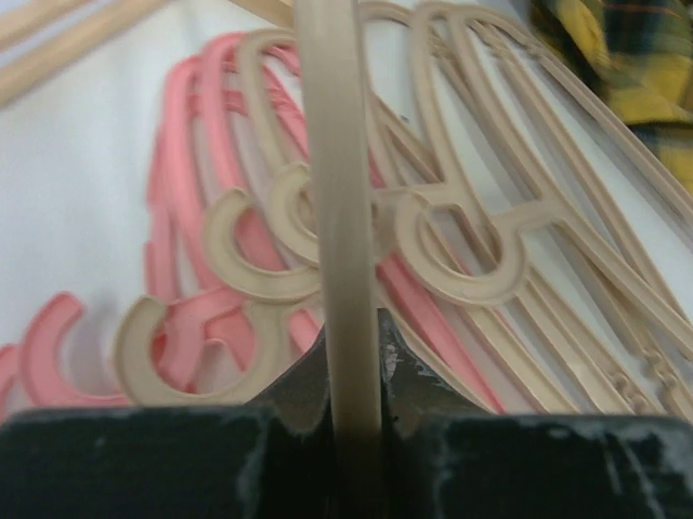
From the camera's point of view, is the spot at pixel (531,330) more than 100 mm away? yes
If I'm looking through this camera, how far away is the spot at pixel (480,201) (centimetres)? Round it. 32 cm
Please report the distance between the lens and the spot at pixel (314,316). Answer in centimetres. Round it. 25 cm
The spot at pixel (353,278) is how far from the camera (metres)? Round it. 0.06 m
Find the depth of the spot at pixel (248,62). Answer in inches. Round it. 13 in
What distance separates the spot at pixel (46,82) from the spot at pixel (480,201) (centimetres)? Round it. 32 cm
